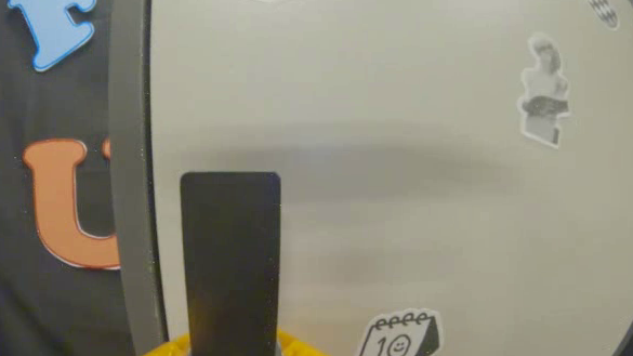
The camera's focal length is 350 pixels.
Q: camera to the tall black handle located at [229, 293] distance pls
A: 4.0 in
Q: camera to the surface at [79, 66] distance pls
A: 24.1 in
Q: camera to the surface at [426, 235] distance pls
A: 5.9 in
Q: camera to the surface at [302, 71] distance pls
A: 5.7 in
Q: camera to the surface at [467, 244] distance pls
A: 6.0 in
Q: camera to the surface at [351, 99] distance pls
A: 5.9 in
